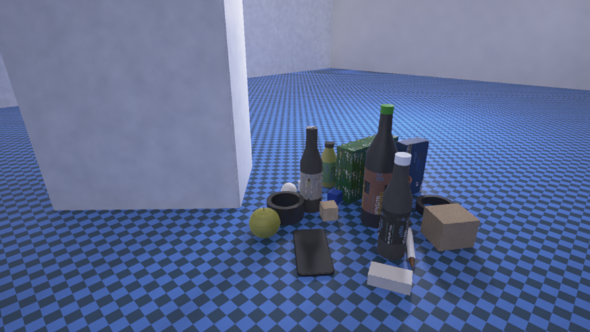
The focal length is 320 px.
1. Farther one, the cube at pixel (328,211) or the marker at pixel (410,248)? Reply in plain English.
Between the cube at pixel (328,211) and the marker at pixel (410,248), the one lying at greater depth is the cube.
2. Range to the bottle at pixel (311,172)? Reply in plain English.
The distance from the camera to the bottle at pixel (311,172) is 826 millimetres.
3. Can you tell if the block at pixel (390,278) is closer to the camera than the point at (143,136)?
Yes.
4. Tell me the distance between the camera and the point at (346,178). Reply in plain English.
The point at (346,178) lies at roughly 897 millimetres from the camera.
5. I want to know how far the point at (195,246) is from the camera. Reply in plain English.
From the lens, the point at (195,246) is about 740 millimetres away.
6. Does the point at (515,263) appear closer to the camera than the point at (0,176) in this picture?
Yes.
7. How far is the point at (413,228) from me, looking through this camera? Reply in plain English.
In this image, the depth of the point at (413,228) is roughly 802 millimetres.
8. Estimate the true distance between the marker at pixel (410,248) and the block at pixel (390,278). Reply in plain English.
The distance from the marker at pixel (410,248) to the block at pixel (390,278) is 127 millimetres.
